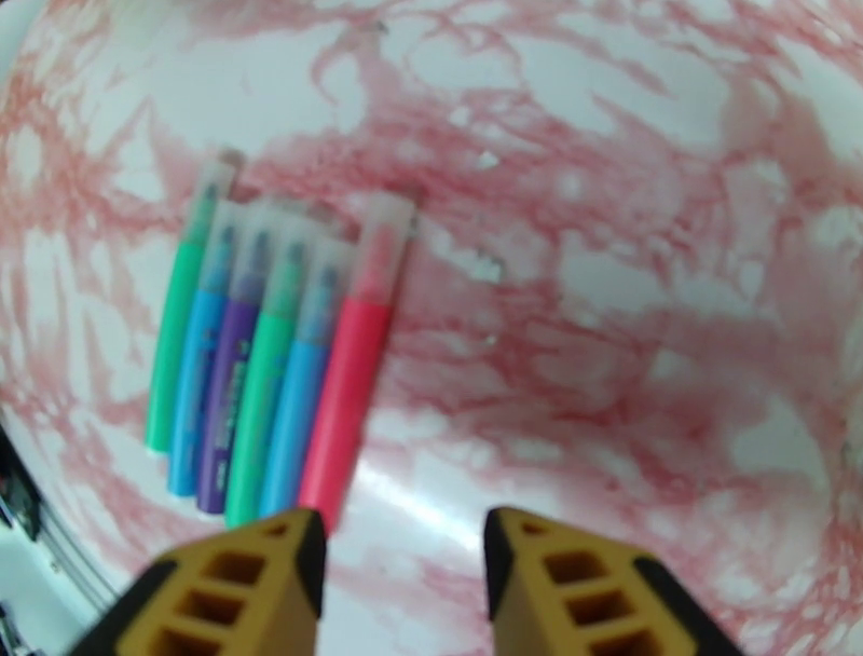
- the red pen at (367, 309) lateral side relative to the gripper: Left.
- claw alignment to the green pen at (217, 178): 0.080 m to the left and 0.056 m up.
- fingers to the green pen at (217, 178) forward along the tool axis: 0.116 m.
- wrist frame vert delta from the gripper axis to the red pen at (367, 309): 0.018 m up.
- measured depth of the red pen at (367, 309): 0.147 m.
